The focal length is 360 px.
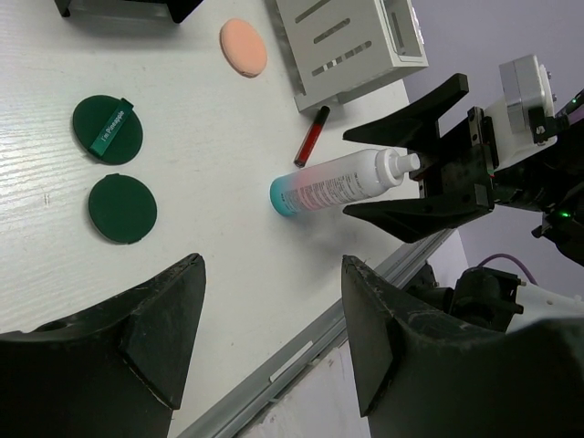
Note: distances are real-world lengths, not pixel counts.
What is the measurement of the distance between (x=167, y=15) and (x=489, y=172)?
31.5 centimetres

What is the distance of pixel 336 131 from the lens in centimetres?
50.0

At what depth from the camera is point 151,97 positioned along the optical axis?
30.5 cm

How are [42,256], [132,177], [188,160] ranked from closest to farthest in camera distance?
[42,256]
[132,177]
[188,160]

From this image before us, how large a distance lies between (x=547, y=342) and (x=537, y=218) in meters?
0.793

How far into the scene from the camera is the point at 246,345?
1.117 feet

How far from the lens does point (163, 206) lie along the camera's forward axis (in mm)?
300

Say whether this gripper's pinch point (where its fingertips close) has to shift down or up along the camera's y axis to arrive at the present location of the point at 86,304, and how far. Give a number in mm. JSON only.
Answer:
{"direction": "down", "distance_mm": 40}

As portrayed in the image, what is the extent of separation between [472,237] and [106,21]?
75.3 centimetres

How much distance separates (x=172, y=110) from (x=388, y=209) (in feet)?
0.697

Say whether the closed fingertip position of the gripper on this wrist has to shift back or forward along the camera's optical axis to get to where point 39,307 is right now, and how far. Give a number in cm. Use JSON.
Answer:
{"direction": "forward", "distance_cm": 7.8}

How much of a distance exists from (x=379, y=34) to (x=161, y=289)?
13.97 inches

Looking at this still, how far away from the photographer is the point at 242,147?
0.372 m

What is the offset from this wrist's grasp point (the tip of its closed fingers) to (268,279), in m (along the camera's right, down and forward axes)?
(-0.012, 0.042, 0.222)

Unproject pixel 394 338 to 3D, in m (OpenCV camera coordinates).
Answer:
(0.023, 0.025, 0.076)

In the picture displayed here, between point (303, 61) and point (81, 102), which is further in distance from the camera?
point (303, 61)

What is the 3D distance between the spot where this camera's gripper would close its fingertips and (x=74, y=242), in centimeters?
17.2

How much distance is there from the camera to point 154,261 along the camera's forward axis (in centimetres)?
28.7

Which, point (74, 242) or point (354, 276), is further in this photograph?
point (74, 242)

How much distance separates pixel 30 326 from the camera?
0.223 meters

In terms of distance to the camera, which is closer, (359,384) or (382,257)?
(359,384)

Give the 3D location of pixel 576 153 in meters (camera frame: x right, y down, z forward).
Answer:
(0.245, -0.058, 0.298)

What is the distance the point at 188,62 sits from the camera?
0.338 meters

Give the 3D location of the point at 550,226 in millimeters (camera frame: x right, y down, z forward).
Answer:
(254, 4, 339)

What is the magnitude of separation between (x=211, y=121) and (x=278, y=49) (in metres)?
0.158

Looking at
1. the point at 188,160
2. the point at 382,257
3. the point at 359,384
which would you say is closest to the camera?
the point at 359,384

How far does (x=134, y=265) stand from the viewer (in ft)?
0.903
